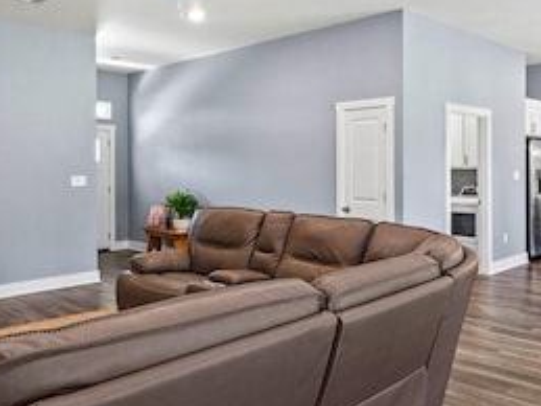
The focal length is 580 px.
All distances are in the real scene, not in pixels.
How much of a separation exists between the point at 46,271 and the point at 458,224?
486 centimetres

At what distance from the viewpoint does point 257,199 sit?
23.6 feet

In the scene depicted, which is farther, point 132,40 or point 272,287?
point 132,40

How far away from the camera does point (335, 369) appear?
1.98m

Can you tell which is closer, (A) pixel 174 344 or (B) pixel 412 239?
(A) pixel 174 344

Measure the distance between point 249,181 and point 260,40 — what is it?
5.64 ft

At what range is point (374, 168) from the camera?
5787 mm

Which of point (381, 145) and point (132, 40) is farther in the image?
point (132, 40)

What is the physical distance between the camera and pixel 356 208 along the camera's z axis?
6027 millimetres

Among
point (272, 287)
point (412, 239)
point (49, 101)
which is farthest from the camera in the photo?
point (49, 101)

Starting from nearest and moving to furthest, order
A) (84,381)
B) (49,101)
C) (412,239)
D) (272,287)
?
1. (84,381)
2. (272,287)
3. (412,239)
4. (49,101)

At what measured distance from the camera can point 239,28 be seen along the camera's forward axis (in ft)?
20.9

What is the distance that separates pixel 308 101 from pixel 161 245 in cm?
271

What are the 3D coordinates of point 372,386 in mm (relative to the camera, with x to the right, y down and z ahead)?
(411, 702, 2272)

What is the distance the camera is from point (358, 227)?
396cm

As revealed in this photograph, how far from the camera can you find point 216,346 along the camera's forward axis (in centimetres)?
163

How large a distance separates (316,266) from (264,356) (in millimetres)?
2509

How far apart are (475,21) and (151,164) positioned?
5.41 m

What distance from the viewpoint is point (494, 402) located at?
3199 millimetres

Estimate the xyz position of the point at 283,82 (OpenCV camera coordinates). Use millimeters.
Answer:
(183, -1427, 6772)

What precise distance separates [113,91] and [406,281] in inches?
324

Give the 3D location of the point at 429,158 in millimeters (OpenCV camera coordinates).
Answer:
(1662, -469, 5800)

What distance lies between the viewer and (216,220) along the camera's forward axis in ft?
16.6
